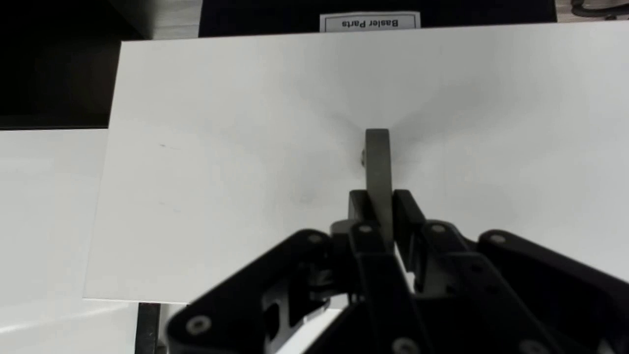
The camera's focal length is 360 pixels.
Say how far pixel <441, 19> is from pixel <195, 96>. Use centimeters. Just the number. 23.1
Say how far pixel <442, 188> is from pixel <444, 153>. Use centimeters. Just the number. 2.1
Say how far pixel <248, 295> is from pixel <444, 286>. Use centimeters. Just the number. 5.7
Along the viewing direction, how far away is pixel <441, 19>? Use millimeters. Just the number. 324
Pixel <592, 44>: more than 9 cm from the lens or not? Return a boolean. true
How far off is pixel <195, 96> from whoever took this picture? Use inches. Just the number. 8.8
